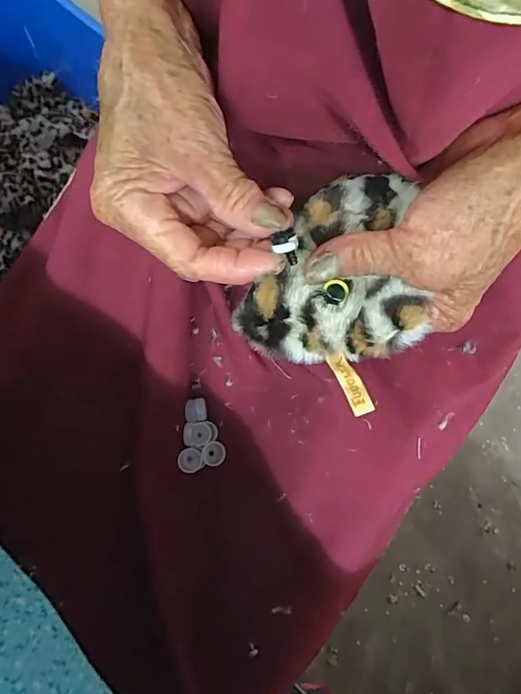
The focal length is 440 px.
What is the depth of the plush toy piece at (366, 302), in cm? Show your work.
Opposite edges: (232, 312), (429, 312)
Actual span ~ 9.9 cm
Span in the image = 429 - 232 = 197 px
Depth = focal length * actual span / span in the image = 440 * 9.9 / 197 = 22.1 cm
